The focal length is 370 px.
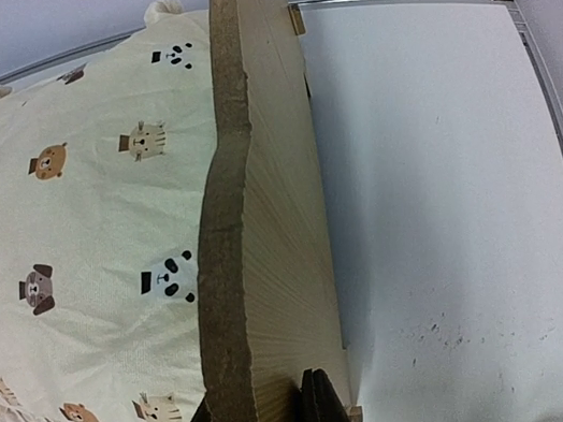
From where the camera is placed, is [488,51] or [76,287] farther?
[488,51]

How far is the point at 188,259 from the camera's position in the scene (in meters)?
0.180

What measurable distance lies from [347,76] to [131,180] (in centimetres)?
29.0

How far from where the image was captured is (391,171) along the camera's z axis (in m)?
0.344

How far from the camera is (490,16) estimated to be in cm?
38.7

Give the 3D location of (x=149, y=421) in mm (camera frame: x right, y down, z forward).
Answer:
(-69, 113, 167)

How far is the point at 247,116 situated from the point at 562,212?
0.353 m

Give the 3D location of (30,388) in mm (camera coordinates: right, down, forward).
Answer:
(-158, 114, 178)

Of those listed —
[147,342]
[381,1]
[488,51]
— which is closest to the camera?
[147,342]

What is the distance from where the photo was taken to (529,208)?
11.75 inches

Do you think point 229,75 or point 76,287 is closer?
point 229,75

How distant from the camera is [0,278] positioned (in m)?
0.186

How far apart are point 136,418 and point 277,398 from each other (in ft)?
0.481

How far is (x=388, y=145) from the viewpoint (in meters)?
0.354

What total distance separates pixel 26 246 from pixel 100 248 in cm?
5.9

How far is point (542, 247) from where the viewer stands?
28.3cm

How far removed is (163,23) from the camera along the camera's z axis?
243mm

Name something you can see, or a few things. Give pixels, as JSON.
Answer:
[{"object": "headboard", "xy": [272, 209]}]
